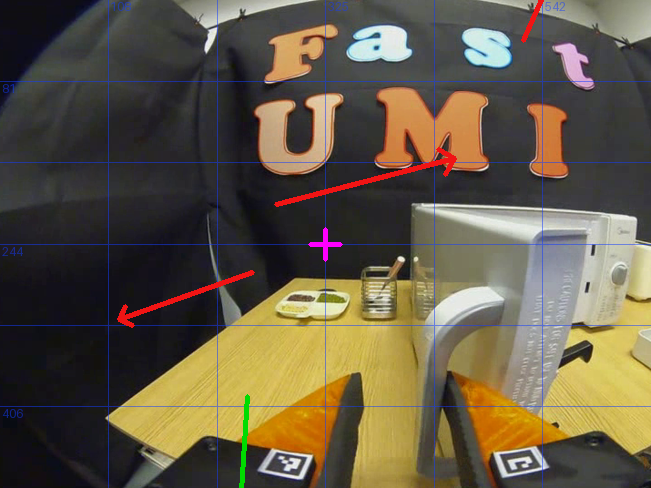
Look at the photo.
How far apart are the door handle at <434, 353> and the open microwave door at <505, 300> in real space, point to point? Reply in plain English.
A string stretched from the door handle at <434, 353> to the open microwave door at <505, 300> would measure 4.2 cm.

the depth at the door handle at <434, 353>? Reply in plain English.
The estimated depth of the door handle at <434, 353> from the camera is 11.3 cm.

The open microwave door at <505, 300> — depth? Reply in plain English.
The camera sees the open microwave door at <505, 300> at a depth of 10.6 cm.

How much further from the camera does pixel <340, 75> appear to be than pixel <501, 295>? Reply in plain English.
The depth gap between pixel <501, 295> and the farther pixel <340, 75> is 78.1 cm.

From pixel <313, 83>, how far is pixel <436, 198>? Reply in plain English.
A straight line from pixel <313, 83> to pixel <436, 198> would be 64.9 cm long.

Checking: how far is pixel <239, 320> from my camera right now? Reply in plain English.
Pixel <239, 320> lies at roughly 62.8 cm from the camera.

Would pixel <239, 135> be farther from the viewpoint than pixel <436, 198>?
yes

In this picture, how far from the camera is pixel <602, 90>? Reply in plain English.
Looking through the camera, pixel <602, 90> is about 62.3 cm away.

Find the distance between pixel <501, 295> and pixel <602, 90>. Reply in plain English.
Between pixel <501, 295> and pixel <602, 90>, the distance is 137.9 cm.

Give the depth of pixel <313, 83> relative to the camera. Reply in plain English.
The distance from the camera to pixel <313, 83> comes out to 91.7 cm.

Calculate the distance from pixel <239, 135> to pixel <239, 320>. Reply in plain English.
The distance from pixel <239, 135> to pixel <239, 320> is 80.2 cm.

